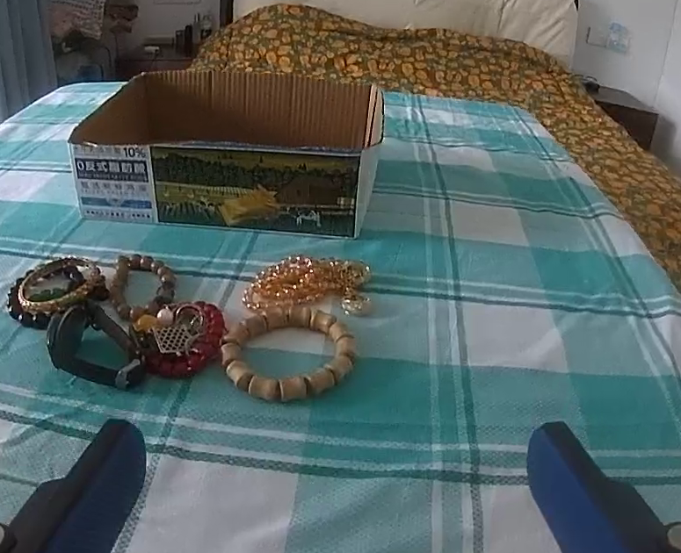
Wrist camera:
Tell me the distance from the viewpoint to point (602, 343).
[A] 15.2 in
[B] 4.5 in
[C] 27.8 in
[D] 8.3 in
A
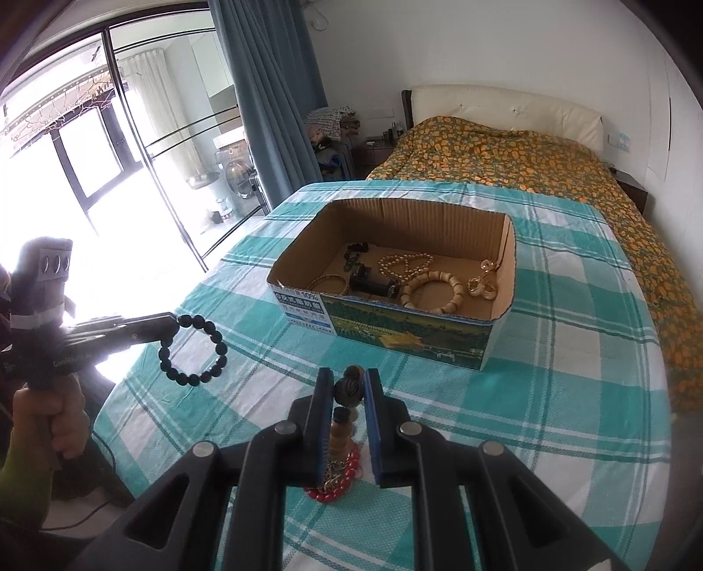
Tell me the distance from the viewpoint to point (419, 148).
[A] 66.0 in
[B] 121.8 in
A
